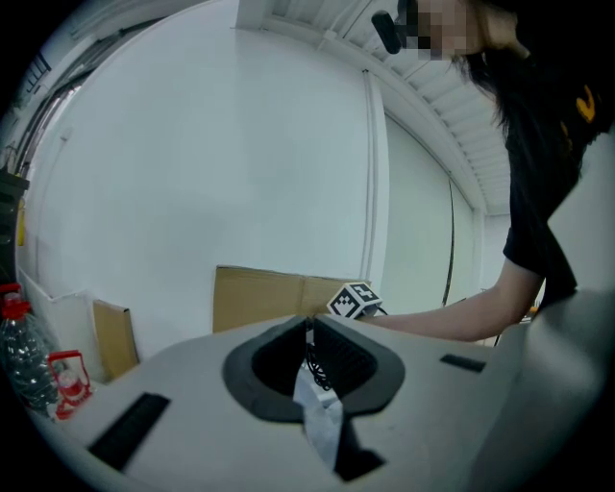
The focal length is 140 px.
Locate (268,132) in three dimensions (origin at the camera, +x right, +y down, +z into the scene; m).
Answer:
(-0.160, -0.455, 0.482)

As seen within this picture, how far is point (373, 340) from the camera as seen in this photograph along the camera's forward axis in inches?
2.41

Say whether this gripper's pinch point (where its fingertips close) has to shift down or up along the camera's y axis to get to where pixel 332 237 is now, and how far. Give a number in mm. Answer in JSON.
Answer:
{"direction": "up", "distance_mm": 84}

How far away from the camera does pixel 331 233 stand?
57.1 centimetres

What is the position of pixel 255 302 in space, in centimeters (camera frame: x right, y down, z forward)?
(-17.8, 18.9, 44.9)

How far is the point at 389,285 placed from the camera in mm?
950

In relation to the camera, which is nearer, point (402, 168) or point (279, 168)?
point (279, 168)

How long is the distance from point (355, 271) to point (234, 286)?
0.48 meters

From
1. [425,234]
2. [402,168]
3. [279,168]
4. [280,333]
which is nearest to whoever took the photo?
[280,333]

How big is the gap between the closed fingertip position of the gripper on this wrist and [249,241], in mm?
412

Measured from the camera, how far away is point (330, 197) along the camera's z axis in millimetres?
574

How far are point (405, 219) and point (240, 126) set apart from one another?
1.22 m

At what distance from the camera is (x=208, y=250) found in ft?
1.35

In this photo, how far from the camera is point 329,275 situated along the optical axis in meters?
0.56

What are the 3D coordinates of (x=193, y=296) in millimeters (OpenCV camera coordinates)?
(-377, 167, 388)

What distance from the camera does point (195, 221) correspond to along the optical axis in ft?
1.30

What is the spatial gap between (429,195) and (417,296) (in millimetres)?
1024

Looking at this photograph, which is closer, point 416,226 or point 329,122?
point 329,122

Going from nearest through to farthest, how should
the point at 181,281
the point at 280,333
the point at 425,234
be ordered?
the point at 280,333
the point at 181,281
the point at 425,234

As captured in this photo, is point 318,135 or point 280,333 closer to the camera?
point 280,333

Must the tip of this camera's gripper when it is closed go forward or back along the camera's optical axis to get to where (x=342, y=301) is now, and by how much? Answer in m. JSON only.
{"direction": "forward", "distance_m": 0.164}

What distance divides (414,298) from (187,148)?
177.5 centimetres

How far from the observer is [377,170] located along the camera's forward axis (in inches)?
25.72

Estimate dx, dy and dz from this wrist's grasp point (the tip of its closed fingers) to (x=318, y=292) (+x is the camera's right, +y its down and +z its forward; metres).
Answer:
(0.029, 0.122, 0.413)

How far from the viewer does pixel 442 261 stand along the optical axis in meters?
1.33

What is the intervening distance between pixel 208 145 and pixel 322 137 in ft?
1.56

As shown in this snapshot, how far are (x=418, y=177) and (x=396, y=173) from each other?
39.1 cm
